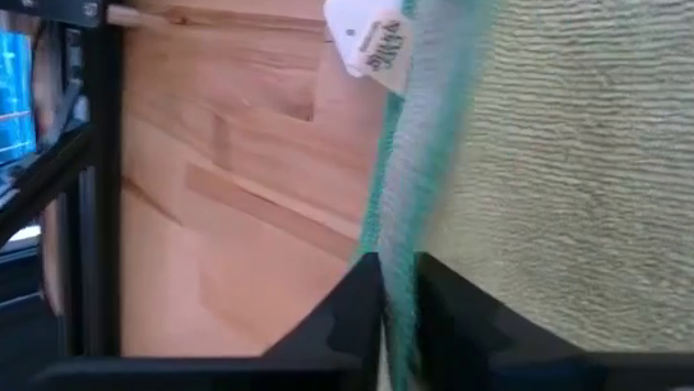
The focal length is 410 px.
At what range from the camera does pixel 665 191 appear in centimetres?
11.0

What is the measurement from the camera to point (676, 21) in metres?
0.105

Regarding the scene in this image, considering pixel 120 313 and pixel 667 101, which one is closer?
pixel 667 101

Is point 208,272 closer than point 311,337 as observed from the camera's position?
No

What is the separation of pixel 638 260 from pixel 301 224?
0.137m

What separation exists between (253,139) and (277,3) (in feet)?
0.220

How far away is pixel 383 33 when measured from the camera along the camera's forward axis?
0.145 m

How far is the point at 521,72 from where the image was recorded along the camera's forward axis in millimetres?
128

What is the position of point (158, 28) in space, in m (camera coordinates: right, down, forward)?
(-0.116, -0.103, 0.261)

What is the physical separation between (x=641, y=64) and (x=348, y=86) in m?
0.104

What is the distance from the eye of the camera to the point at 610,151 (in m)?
0.117

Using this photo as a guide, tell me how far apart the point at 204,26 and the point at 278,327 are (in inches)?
6.70

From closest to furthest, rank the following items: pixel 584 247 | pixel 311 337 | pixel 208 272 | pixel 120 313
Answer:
pixel 311 337 < pixel 584 247 < pixel 208 272 < pixel 120 313

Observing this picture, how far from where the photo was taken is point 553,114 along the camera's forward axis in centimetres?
12.5

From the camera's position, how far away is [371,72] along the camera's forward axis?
0.148 metres

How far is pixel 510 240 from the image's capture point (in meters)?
0.138

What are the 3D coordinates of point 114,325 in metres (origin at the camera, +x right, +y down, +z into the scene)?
(-0.196, 0.109, 0.353)

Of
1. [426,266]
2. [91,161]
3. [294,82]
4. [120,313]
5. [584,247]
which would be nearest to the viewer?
[426,266]

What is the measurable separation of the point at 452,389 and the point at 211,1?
22.6cm

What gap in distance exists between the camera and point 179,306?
290mm

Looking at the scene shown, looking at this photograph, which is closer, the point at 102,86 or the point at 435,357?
the point at 435,357

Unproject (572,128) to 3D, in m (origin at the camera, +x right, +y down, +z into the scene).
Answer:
(0.067, -0.020, 0.122)

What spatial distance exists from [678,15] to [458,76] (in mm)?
60
